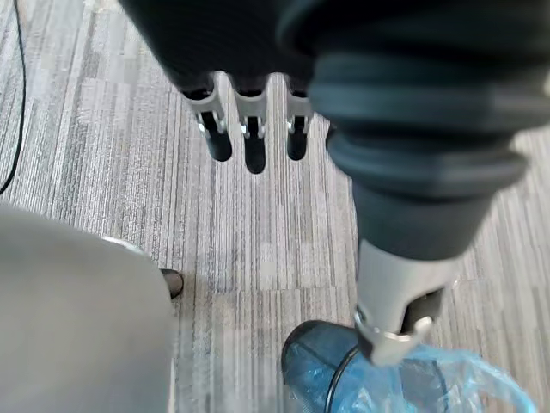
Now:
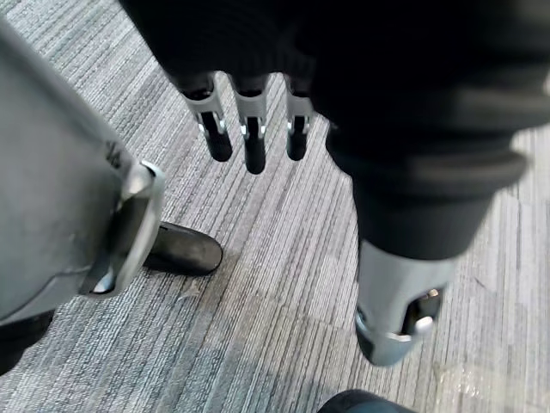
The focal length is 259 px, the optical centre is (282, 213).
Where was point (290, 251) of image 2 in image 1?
[232, 252]
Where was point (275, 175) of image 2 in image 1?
[200, 200]
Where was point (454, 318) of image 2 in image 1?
hidden
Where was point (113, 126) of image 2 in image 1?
[56, 218]
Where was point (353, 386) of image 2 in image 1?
[305, 321]
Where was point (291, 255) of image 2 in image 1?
[234, 255]
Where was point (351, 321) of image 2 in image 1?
[291, 281]
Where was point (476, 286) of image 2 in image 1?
hidden
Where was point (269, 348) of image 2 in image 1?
[240, 323]
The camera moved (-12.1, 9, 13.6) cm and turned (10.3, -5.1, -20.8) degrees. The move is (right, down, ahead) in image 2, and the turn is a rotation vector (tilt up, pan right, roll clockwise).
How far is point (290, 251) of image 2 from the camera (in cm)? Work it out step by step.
Same point in image 1: (232, 252)
Lens distortion: small
With the camera's turn undone = (232, 252) rotated by (-10.3, 5.1, 20.8) degrees = (234, 282)
Parallax in x = 234 - 290 = -56 px
Pixels from centre = 234 - 282 = -48 px
Depth = (focal length * move right - pixels from centre * move ahead) / parallax = (259 * (-12.1) - (-48) * 13.6) / (-56) = (-3133.9 - (-652.8)) / (-56) = -2481.1 / (-56) = 44.3 cm
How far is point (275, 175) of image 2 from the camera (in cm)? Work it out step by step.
Same point in image 1: (200, 200)
Lens distortion: small
With the camera's turn undone = (200, 200) rotated by (-10.3, 5.1, 20.8) degrees = (226, 222)
Parallax in x = 226 - 275 = -49 px
Pixels from centre = 226 - 282 = -56 px
Depth = (focal length * move right - pixels from centre * move ahead) / parallax = (259 * (-12.1) - (-56) * 13.6) / (-49) = (-3133.9 - (-761.6)) / (-49) = -2372.3 / (-49) = 48.4 cm
